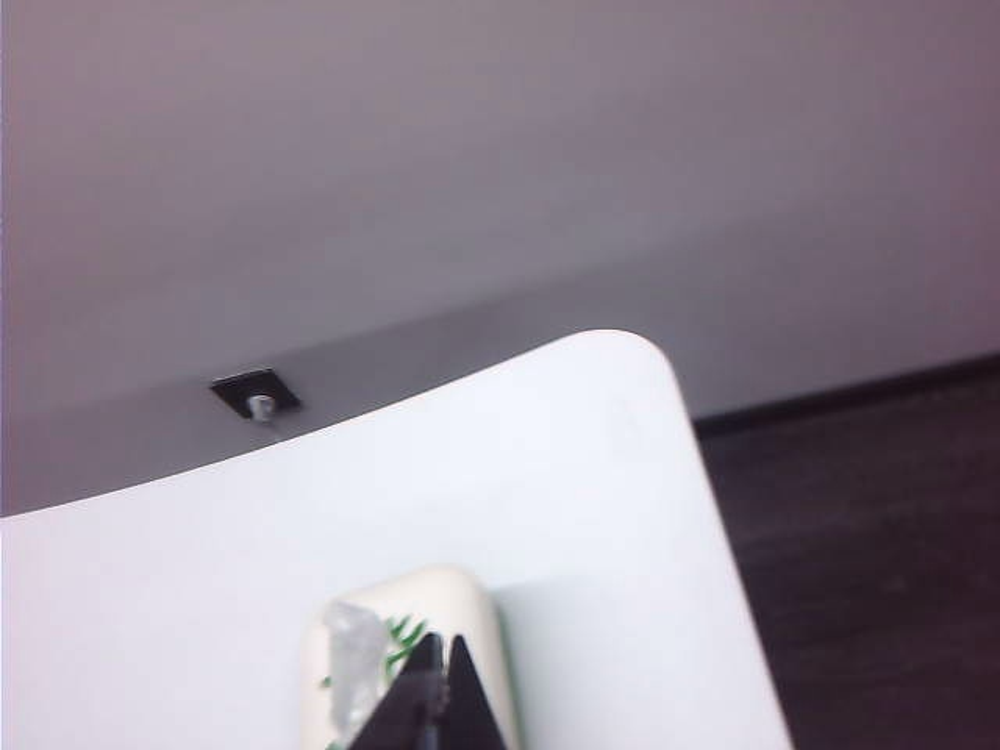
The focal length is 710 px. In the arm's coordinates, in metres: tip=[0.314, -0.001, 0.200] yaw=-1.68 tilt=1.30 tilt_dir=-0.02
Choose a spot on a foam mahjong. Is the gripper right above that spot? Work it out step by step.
Foam mahjong: pixel (460, 617)
Spot straight below the gripper: below the image
Error right in the image ≈ -0.074 m
Error up in the image ≈ 0.090 m
Image right, in the arm's axes = (cos(yaw), sin(yaw)) = (cos(-1.68), sin(-1.68)) = (-0.109, -0.994)
Image up, in the arm's axes = (-sin(yaw), cos(yaw)) = (0.994, -0.109)
Move = error right * image right + error up * image up = -0.074 * (-0.109, -0.994) + 0.090 * (0.994, -0.109) = (0.098, 0.064) m
Target = tip + move = (0.314, -0.001) + (0.098, 0.064) = (0.412, 0.063) m
Distance to move = sqrt(0.098^2 + 0.064^2) = 0.117 m
Lined up (within 0.02 m)? 0.117 >= 0.02, so no
